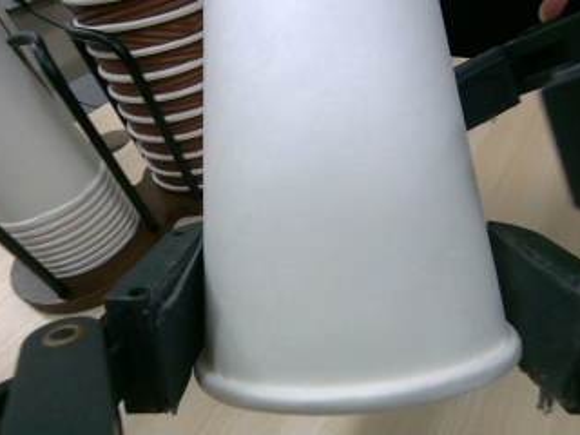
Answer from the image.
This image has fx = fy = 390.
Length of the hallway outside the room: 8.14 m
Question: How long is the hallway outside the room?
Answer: 8.14 m

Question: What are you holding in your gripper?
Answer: An upside-down white cup

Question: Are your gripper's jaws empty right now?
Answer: No, there is something between them.

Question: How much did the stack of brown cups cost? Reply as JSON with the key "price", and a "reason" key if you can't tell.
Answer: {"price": null, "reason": "The price can't be told from the photo."}

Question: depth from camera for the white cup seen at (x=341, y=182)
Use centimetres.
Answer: 6 centimeters

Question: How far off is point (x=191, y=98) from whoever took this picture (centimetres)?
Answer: 24 centimeters

